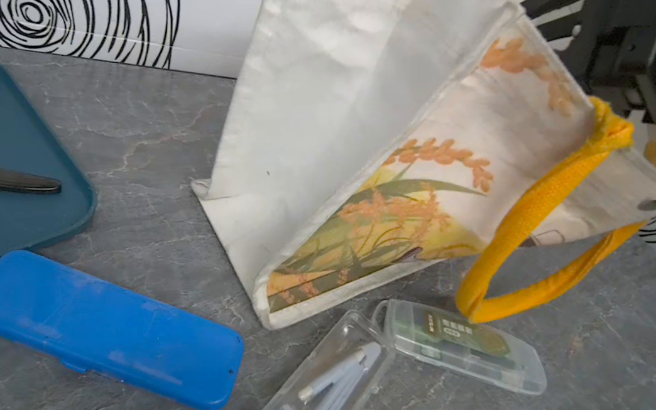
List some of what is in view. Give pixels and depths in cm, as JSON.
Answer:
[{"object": "blue case", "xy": [104, 329], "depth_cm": 23.6}, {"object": "canvas bag", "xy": [345, 72], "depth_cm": 26.5}]

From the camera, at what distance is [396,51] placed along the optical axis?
24.4 cm

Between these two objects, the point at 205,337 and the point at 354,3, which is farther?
the point at 205,337

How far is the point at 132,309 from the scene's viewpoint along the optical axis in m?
0.25

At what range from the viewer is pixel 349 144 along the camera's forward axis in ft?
0.90

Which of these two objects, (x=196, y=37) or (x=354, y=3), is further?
(x=196, y=37)

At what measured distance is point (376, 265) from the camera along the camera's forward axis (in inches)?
11.96

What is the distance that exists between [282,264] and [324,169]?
0.07m

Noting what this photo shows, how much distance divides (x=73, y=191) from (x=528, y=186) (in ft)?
1.03

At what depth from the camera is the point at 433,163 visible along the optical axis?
0.824 ft

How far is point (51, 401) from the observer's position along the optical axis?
0.21m

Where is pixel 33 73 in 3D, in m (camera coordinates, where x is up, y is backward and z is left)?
(0.118, -0.389, 0.285)

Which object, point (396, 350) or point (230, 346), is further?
point (396, 350)

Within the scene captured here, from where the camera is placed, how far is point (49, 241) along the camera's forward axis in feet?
0.88

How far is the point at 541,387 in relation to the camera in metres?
0.33

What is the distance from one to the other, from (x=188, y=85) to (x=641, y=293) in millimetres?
554

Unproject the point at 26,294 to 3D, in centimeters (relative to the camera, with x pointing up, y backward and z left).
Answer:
(-5.0, -23.1, 17.8)

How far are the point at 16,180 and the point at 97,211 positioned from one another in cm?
5.8
